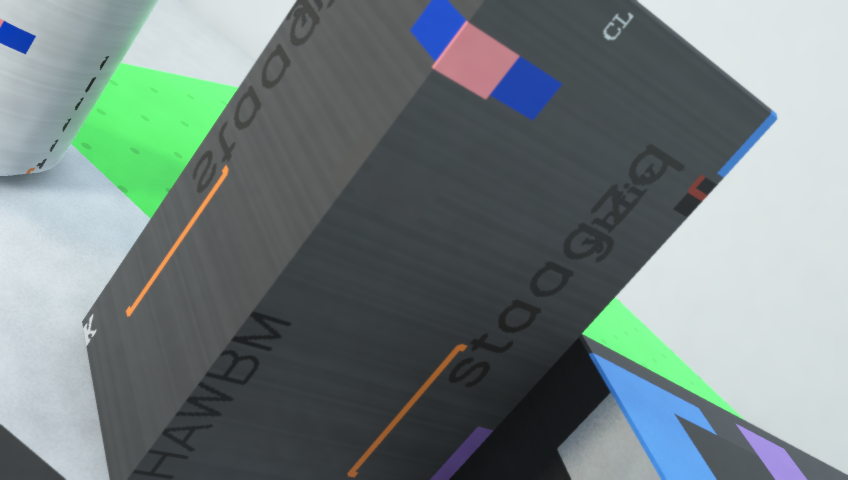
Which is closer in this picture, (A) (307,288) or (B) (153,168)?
(A) (307,288)

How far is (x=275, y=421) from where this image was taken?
219 millimetres

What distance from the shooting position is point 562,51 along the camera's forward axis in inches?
7.24

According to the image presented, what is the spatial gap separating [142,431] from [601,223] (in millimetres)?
116

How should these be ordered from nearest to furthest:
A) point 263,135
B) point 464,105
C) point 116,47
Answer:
1. point 464,105
2. point 263,135
3. point 116,47

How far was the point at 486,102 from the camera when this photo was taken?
18.4 centimetres

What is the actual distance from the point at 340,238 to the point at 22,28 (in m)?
0.124

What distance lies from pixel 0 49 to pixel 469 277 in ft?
0.476

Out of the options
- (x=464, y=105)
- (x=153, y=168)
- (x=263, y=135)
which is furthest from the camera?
(x=153, y=168)

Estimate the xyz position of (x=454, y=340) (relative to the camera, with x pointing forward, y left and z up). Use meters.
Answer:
(0.225, -0.007, -0.024)

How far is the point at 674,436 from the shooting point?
232mm

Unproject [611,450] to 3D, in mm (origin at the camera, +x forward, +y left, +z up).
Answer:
(222, -45, -50)

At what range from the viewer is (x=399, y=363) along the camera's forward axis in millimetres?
223

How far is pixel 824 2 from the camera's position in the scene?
3.210 m

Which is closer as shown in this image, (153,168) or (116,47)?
(116,47)

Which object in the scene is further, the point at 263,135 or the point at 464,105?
the point at 263,135

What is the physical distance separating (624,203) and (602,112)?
29 millimetres

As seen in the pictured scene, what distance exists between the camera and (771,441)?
11.18 inches

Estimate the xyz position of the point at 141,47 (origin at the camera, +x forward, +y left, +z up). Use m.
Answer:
(2.861, 0.862, 0.588)

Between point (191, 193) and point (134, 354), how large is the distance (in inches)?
1.64

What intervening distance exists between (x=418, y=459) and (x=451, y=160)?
3.78 inches

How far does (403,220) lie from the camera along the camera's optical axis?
195 millimetres

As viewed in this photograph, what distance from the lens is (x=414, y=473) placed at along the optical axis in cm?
25.4
